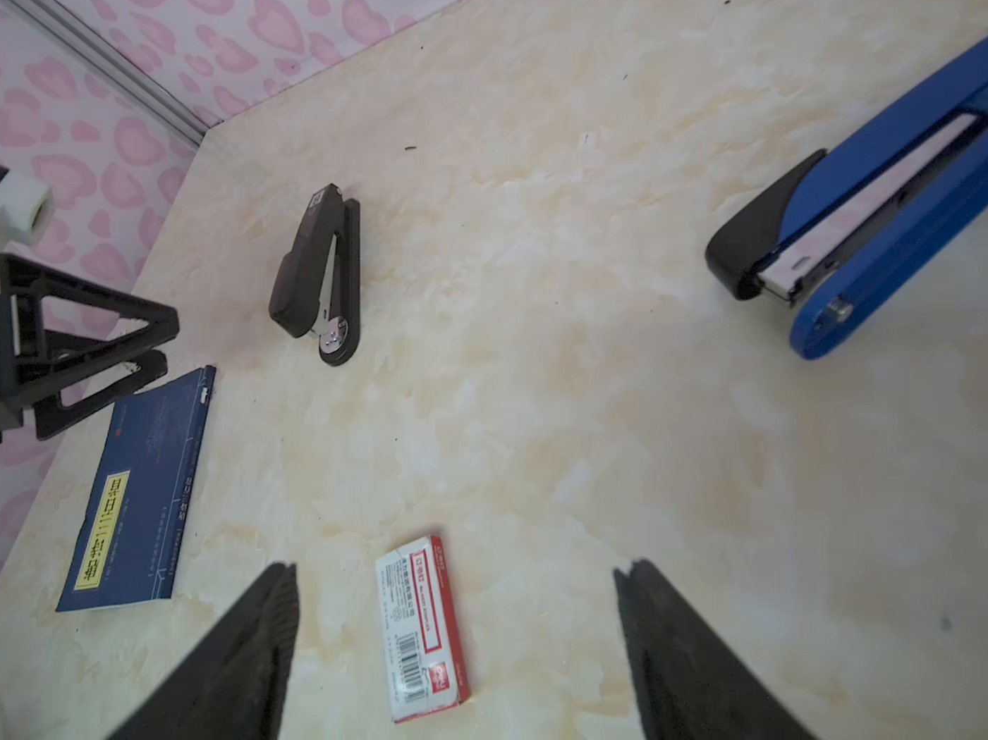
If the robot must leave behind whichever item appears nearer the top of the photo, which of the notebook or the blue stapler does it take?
the notebook
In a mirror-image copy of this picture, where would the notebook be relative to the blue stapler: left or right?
right
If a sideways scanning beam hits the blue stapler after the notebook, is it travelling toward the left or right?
right
